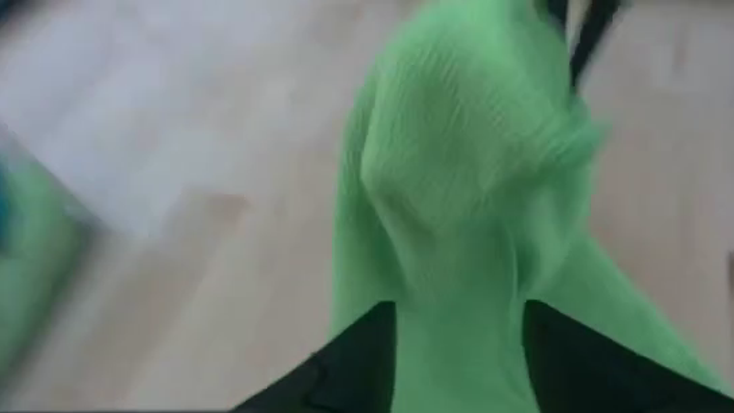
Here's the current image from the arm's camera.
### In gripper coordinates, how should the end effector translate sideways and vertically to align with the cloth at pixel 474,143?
It's 0.2 in to the right and 1.5 in up.

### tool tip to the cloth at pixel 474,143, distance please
The gap is 2.4 in.

